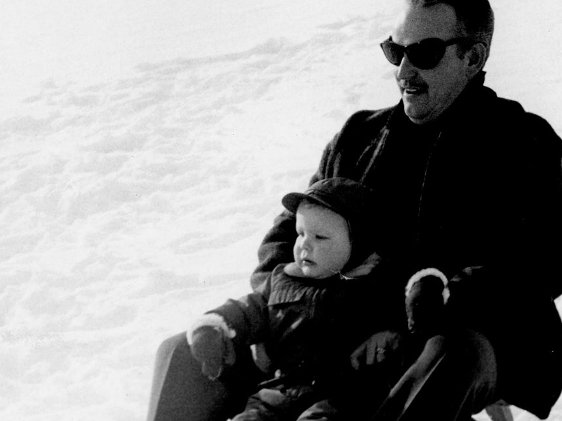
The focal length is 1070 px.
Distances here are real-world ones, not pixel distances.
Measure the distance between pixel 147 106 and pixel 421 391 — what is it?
5.04m

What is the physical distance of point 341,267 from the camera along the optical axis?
2.56 meters

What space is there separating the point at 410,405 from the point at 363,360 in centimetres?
19

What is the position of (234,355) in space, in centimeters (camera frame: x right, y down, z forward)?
(-11, 34, 250)

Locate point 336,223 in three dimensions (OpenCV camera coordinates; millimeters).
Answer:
(132, 31, 2543)

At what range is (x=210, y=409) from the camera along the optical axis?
8.32 feet

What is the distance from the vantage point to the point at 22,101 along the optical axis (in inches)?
293

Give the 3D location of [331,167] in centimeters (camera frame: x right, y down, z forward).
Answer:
(14, -12, 292)

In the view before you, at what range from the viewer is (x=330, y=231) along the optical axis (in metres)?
2.54

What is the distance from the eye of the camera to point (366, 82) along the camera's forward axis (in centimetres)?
701

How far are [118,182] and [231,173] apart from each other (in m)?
0.61

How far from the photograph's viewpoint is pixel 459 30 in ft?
8.90

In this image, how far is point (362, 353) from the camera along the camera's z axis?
240 centimetres

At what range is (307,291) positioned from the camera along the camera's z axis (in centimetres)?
252

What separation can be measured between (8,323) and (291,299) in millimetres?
2324

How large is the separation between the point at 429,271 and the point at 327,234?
0.29 m

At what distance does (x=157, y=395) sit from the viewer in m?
2.55

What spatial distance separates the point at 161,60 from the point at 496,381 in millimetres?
5976
